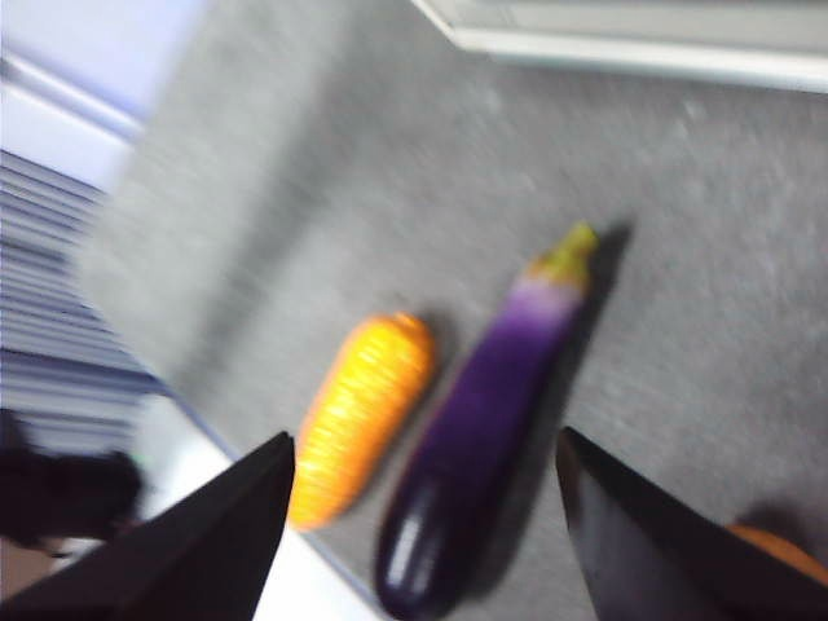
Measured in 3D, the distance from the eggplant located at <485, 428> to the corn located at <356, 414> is 9cm.
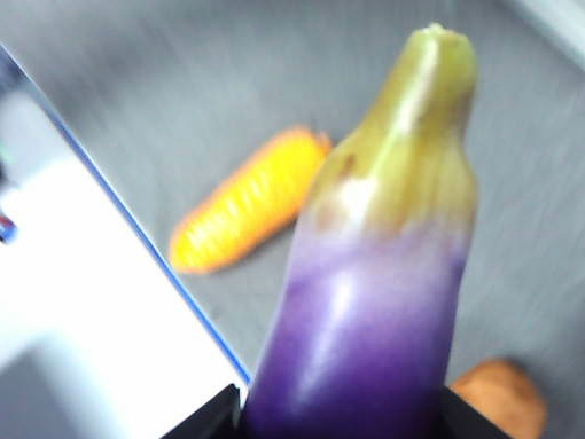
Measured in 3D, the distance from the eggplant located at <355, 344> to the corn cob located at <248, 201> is 27cm.
